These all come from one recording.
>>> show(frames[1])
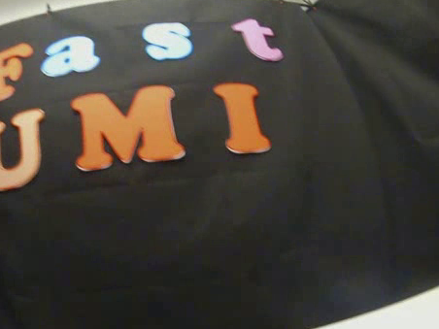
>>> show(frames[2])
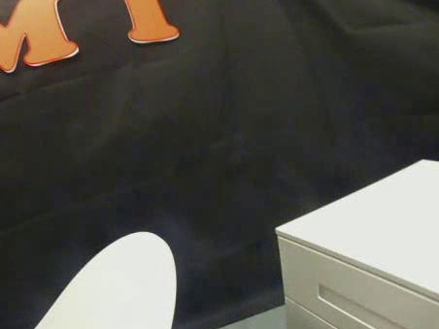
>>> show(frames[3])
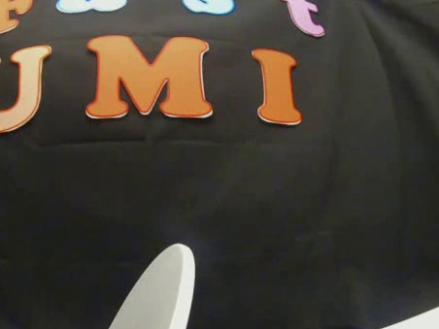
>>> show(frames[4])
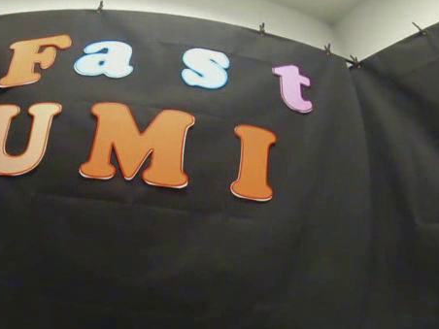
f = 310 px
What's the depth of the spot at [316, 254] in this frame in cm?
111.3 cm, roughly.
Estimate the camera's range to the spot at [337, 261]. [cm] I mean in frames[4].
Roughly 111.5 cm from the viewpoint.
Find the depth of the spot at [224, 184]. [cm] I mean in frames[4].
It's roughly 112.4 cm from the lens.
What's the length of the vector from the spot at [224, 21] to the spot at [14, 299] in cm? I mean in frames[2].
Roughly 139.1 cm in a straight line.
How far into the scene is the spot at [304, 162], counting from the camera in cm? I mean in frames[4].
Maybe 120.2 cm.
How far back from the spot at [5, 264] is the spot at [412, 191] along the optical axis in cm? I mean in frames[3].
Around 27.1 cm deeper.
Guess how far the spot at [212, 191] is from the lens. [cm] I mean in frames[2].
I'd say 108.9 cm.
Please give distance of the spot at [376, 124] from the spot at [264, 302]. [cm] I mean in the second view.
Best guess: 108.2 cm.
